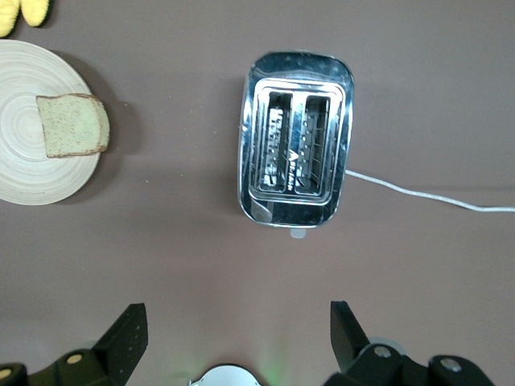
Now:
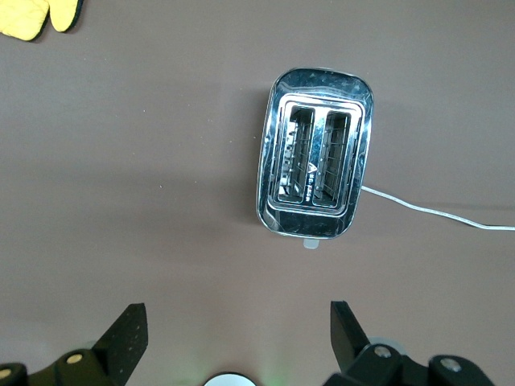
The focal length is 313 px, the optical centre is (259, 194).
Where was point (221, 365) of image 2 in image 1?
[218, 357]
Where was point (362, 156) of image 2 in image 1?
[345, 141]
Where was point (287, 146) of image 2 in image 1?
[271, 134]
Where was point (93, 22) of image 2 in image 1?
[67, 14]
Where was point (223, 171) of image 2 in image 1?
[209, 163]
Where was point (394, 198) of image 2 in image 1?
[385, 182]
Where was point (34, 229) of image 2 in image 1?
[23, 230]
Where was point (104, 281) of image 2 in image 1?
[96, 278]
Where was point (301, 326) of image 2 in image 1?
[296, 316]
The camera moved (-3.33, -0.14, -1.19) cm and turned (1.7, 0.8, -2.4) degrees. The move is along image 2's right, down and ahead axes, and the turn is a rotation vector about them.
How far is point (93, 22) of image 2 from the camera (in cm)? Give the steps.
Match in image 1: (67, 14)
Lens distortion: small
Corrected for the turn = (67, 14) rotated by (-1.7, -0.8, 2.4) degrees = (72, 17)
Parallax in x = 72 - 93 = -21 px
Pixels from centre = 72 - 259 = -187 px
Depth = (focal length * move right - pixels from centre * move ahead) / parallax = (313 * (-3.33) - (-187) * (-1.19)) / (-21) = (-1042.29 - 222.53) / (-21) = -1264.82 / (-21) = 60.2 cm
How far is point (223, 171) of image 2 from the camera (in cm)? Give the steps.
Match in image 1: (209, 163)
Lens distortion: small
Corrected for the turn = (209, 163) rotated by (-1.7, -0.8, 2.4) degrees = (206, 170)
Parallax in x = 206 - 223 = -17 px
Pixels from centre = 206 - 259 = -53 px
Depth = (focal length * move right - pixels from centre * move ahead) / parallax = (313 * (-3.33) - (-53) * (-1.19)) / (-17) = (-1042.29 - 63.07) / (-17) = -1105.36 / (-17) = 65.0 cm
